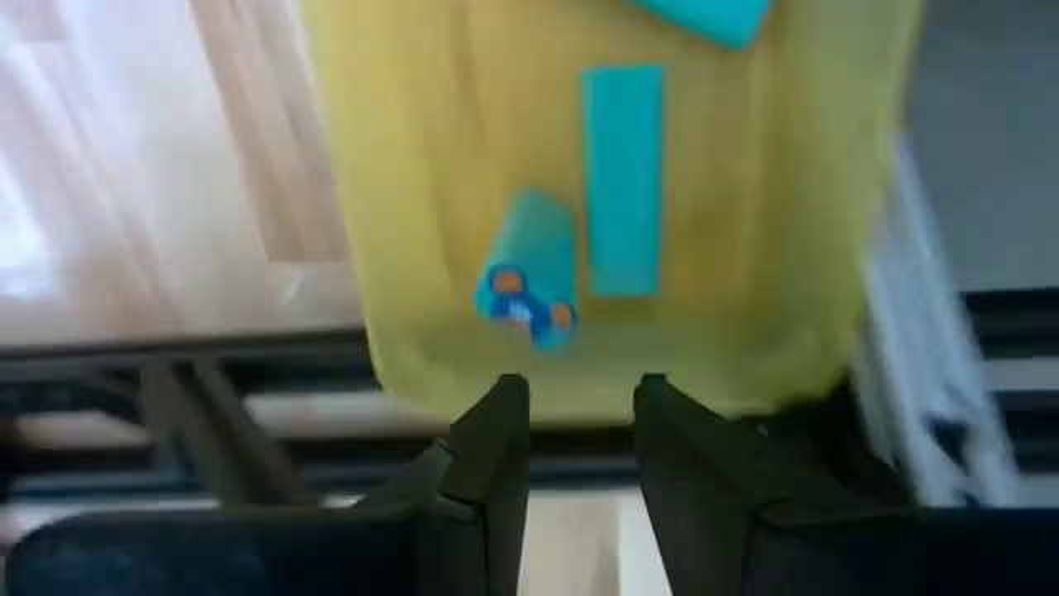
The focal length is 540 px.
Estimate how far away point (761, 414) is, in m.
0.153
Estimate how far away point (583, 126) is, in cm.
18.5
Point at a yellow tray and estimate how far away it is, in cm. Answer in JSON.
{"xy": [414, 197], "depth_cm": 18.1}
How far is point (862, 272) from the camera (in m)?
0.139
